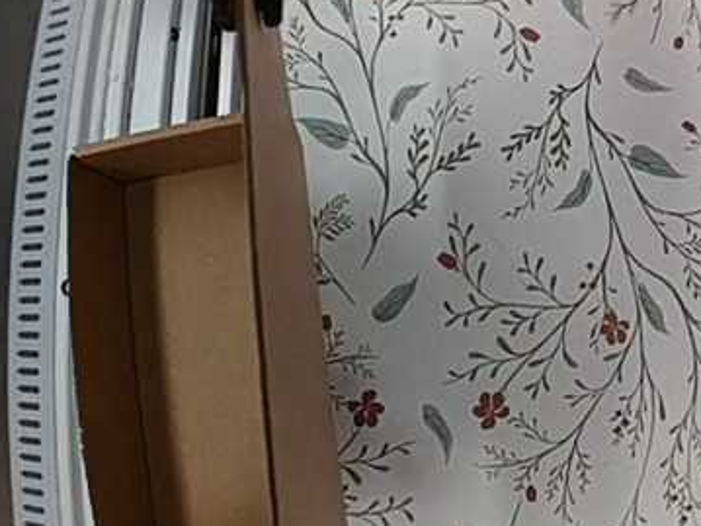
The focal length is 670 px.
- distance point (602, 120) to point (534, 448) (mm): 173
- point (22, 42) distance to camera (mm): 420
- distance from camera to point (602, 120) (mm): 328
